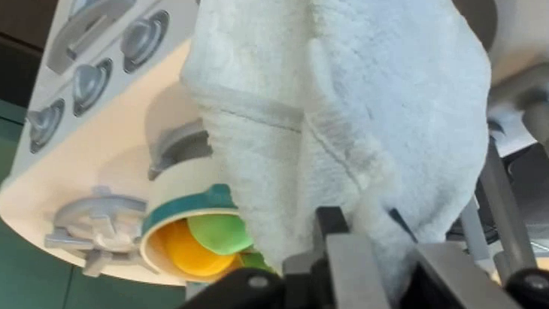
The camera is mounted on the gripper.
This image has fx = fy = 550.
Q1. Can you tell how much farther the camera is from point x=7, y=109 than from point x=142, y=4 in mm?
A1. 1121 mm

Q2. is point x=171, y=78 more distant from the lens than point x=374, y=143
(Y/N)
A2. Y

Q3. What's the distance from my viewpoint to point x=244, y=18 in mm?
A3. 193 mm

Q4. Depth estimate for point x=202, y=294, please. (Unit: mm)
A4. 111 mm

Q5. What distance separates point x=174, y=172 from the camera in mm?
A5. 444 mm

Q6. How much is the distance from point x=7, y=109 to point x=142, y=4 in mm?
A6. 1306 mm

Q7. I need the actual distance from point x=374, y=143 to point x=244, y=18, not the on-screen one. (Unit: mm)
A7. 68 mm

